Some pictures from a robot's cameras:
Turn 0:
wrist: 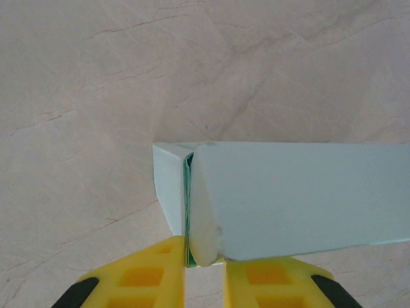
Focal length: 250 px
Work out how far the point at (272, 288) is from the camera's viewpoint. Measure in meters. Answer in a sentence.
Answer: It's roughly 0.060 m from the lens.
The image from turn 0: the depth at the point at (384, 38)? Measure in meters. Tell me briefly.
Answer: 0.227 m or so.
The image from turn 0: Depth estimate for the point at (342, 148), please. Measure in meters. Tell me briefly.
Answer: About 0.108 m from the camera.
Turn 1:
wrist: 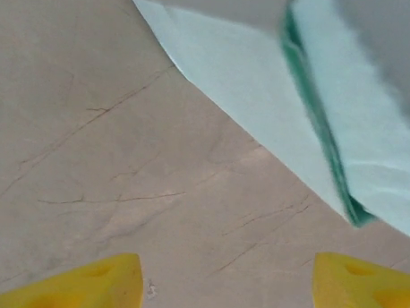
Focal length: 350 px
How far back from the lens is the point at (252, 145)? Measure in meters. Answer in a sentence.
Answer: It's 0.162 m away.
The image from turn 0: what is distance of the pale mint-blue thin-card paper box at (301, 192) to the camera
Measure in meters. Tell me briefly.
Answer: Looks like 0.088 m.
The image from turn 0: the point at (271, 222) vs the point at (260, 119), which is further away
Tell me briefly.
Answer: The point at (260, 119), by depth.
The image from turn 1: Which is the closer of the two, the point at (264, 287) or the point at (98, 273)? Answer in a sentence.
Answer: The point at (98, 273) is in front.
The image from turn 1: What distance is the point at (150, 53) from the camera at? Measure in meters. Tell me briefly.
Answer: About 0.136 m.
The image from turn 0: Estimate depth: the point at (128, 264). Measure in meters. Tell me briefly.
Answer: About 0.070 m from the camera.
